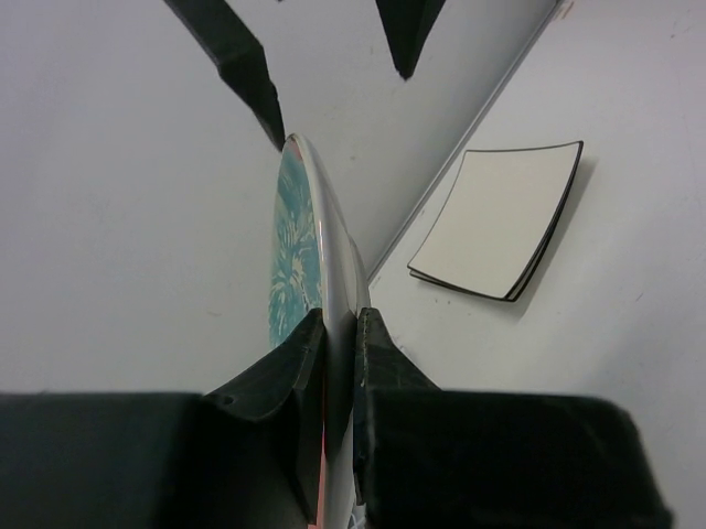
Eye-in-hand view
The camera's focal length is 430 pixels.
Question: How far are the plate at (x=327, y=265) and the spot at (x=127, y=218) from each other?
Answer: Approx. 0.69 metres

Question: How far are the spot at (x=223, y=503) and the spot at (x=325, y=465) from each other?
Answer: Approx. 0.07 metres

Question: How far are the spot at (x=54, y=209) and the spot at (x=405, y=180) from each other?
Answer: Approx. 0.60 metres

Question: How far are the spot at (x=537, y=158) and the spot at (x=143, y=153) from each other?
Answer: Approx. 0.58 metres

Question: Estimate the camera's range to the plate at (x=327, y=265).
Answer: Approx. 0.13 metres

